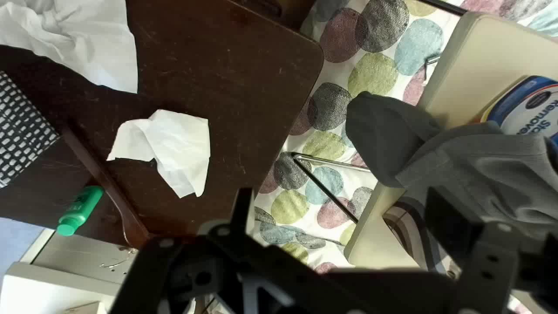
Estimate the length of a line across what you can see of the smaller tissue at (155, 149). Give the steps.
Real span ≈ 14.1 cm
Edges: (114, 140), (208, 162)
Apparent span = sqrt((208 - 114)^2 + (162 - 140)^2) = 97 px
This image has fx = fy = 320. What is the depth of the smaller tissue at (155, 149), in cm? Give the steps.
Distance = focal length * real span / apparent span = 320 * 14.1 / 97 = 46.5 cm
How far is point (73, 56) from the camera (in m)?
0.418
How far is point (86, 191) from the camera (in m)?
0.527
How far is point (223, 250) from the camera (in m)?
0.106
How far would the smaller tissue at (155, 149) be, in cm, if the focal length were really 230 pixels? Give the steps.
Distance = focal length * real span / apparent span = 230 * 14.1 / 97 = 33.4 cm
